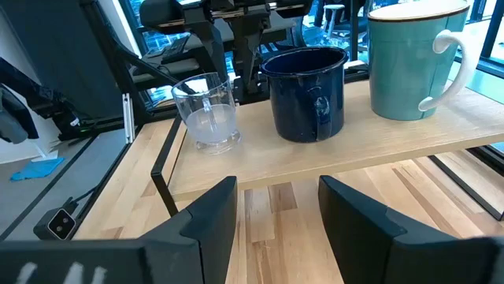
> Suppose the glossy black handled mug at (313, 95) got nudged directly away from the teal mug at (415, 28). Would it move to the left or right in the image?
left
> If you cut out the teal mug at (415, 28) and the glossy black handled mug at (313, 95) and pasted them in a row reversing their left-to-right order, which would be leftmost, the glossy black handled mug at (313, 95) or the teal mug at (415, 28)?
the teal mug
